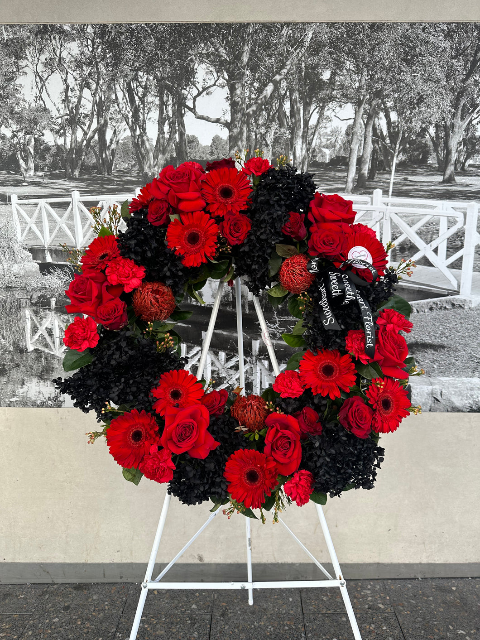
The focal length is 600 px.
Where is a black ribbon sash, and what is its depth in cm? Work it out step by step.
Location: (345, 295)
Edge pixels: (319, 258), (373, 355)
Apparent span = √((373 - 319)² + (355 - 258)²) = 111 px
Physical span ≈ 18.9 cm
Distance = focal length × physical span / apparent span = 600 × 18.9 / 111 = 102.2 cm
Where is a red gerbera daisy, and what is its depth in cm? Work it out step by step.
Location: (387, 404)
Edge pixels: (386, 377), (389, 432)
Apparent span = √((389 - 386)² + (432 - 377)²) = 55 px
Physical span ≈ 9.4 cm
Distance = focal length × physical span / apparent span = 600 × 9.4 / 55 = 102.5 cm
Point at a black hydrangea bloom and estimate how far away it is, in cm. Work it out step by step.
Location: (119, 373)
Edge pixels: (62, 393), (172, 351)
Apparent span = √((172 - 62)² + (393 - 351)²) = 118 px
Physical span ≈ 21.0 cm
Distance = focal length × physical span / apparent span = 600 × 21.0 / 118 = 106.8 cm
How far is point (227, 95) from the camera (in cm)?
154.3
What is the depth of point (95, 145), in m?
1.579
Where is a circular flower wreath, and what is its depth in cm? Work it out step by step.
Location: (295, 276)
Edge pixels: (136, 197), (351, 486)
Apparent span = √((351 - 136)² + (486 - 197)²) = 360 px
Physical span ≈ 64.1 cm
Distance = focal length × physical span / apparent span = 600 × 64.1 / 360 = 106.8 cm
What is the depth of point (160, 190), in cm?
110.2
